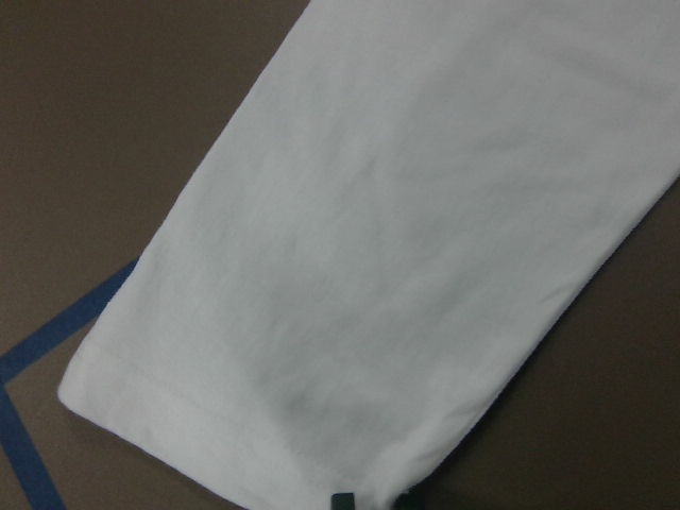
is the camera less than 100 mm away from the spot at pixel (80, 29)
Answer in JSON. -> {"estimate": false}
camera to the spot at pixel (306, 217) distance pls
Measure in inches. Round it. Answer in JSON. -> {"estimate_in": 7}
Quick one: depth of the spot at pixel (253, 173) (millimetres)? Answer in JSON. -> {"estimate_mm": 189}
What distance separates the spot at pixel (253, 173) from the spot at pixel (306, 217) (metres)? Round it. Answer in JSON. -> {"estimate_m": 0.03}
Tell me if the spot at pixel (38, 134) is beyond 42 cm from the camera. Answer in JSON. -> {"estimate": false}
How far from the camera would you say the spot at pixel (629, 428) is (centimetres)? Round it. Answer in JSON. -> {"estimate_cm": 16}
